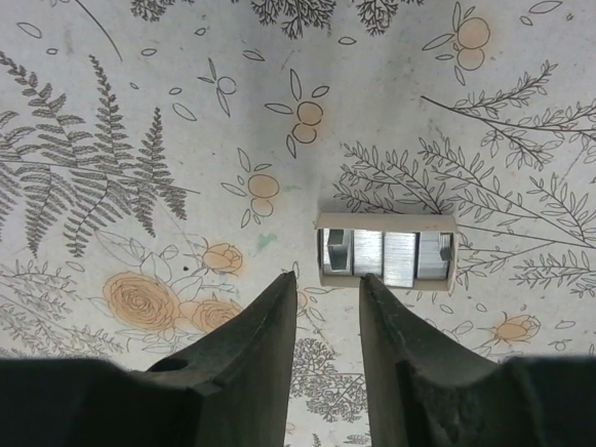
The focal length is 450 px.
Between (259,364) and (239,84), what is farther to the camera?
(239,84)

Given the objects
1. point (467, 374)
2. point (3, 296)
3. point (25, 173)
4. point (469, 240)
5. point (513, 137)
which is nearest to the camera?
point (467, 374)

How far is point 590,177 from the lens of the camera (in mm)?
157

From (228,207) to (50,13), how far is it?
9.3 cm

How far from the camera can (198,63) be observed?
161mm

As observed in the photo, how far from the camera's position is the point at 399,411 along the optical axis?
6.1 centimetres

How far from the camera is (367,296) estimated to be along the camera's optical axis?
0.119 m

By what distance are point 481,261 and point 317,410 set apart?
0.442 feet

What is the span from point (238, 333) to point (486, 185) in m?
0.118

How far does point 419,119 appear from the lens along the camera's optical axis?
157 mm

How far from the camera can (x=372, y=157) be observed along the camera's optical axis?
0.168 meters

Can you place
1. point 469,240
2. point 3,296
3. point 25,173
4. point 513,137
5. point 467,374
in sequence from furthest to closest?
point 3,296 → point 25,173 → point 469,240 → point 513,137 → point 467,374

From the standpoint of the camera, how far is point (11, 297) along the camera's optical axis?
0.807 feet

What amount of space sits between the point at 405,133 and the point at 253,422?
0.120 meters

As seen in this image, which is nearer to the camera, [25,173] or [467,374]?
[467,374]

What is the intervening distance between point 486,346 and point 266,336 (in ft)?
0.518

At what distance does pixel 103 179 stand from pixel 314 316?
0.113 metres

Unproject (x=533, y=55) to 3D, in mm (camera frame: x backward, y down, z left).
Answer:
(-140, -55, -77)

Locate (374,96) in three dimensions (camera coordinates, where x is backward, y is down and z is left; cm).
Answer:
(-15.6, -4.5, -2.7)

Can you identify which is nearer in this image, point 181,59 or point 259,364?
point 259,364

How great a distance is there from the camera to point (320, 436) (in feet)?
0.880

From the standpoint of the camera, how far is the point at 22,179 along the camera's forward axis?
20.2 centimetres

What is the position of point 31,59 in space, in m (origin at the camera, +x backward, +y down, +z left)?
(-0.172, -0.061, 0.099)
